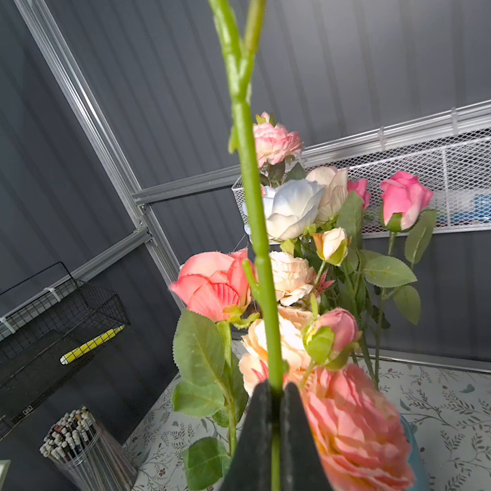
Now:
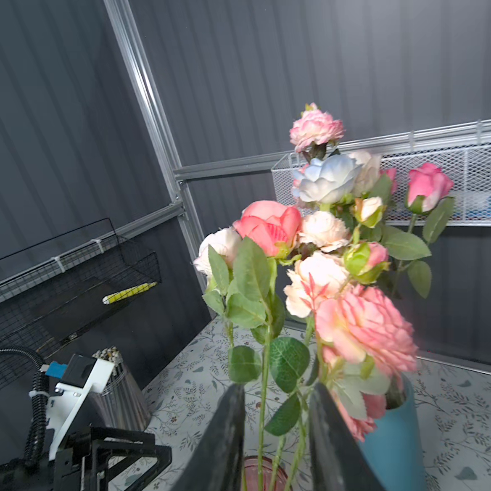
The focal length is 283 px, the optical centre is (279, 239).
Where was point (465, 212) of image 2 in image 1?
[450, 218]
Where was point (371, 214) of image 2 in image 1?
[335, 250]
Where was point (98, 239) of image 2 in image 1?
[52, 288]
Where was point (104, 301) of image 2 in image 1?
[63, 361]
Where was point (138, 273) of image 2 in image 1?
[104, 317]
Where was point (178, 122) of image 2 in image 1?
[129, 142]
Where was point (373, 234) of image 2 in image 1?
[347, 263]
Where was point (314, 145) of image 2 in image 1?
[268, 165]
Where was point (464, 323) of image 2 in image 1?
[460, 324]
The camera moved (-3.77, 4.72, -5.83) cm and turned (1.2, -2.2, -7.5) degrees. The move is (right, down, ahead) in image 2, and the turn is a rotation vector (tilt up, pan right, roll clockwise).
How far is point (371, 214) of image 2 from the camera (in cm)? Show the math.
In image 1: (335, 250)
Lens distortion: small
Without the rotation = (335, 250) rotated by (-1.2, 2.2, 7.5) degrees = (344, 264)
Shift in y = 264 − 214 = 50 px
Pixels from centre = 264 − 239 = 25 px
Depth = (focal length × move down − pixels from centre × move ahead) ÷ shift = (283 × 4.72 − 25 × (-5.83)) ÷ 50 = (1335.76 − (-145.75)) ÷ 50 = 1481.51 ÷ 50 = 29.6 cm
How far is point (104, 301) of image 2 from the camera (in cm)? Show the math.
In image 1: (63, 361)
Lens distortion: small, but non-square pixels can throw off triangulation
Depth ≈ 58.4 cm
